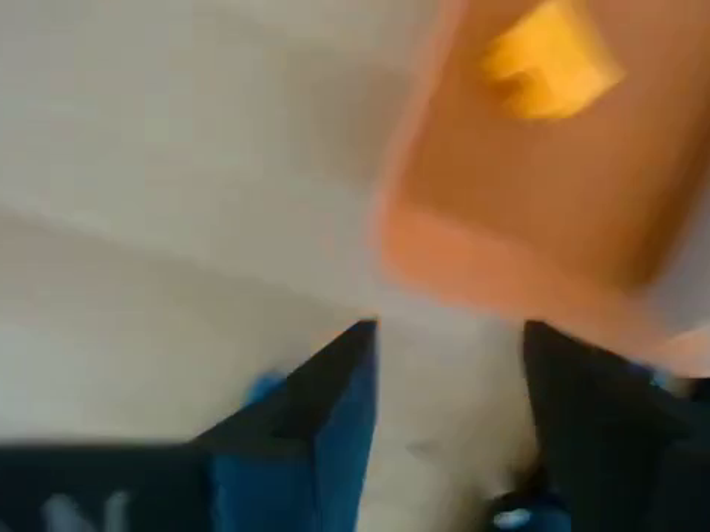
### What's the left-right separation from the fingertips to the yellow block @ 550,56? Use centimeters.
3.6 cm right

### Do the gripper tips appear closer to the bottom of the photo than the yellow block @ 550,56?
yes

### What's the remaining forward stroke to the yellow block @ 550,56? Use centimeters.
6.8 cm

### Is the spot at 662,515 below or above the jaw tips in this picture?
below

